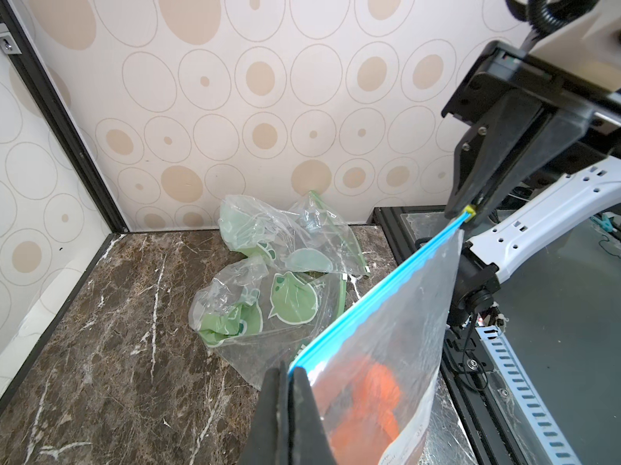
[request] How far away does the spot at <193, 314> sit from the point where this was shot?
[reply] 42.2 cm
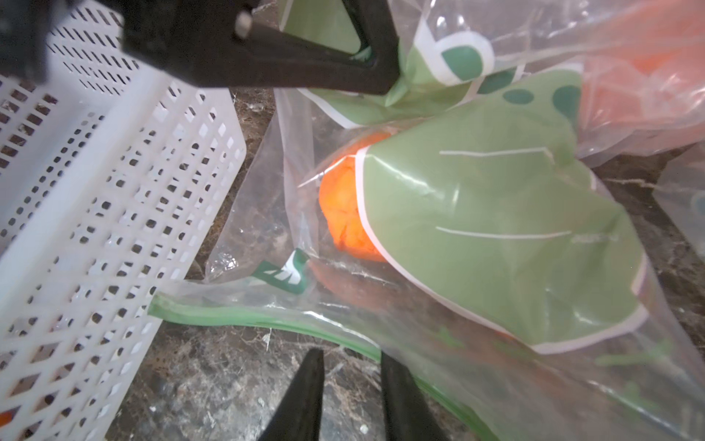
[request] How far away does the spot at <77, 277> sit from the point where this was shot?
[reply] 10.9 cm
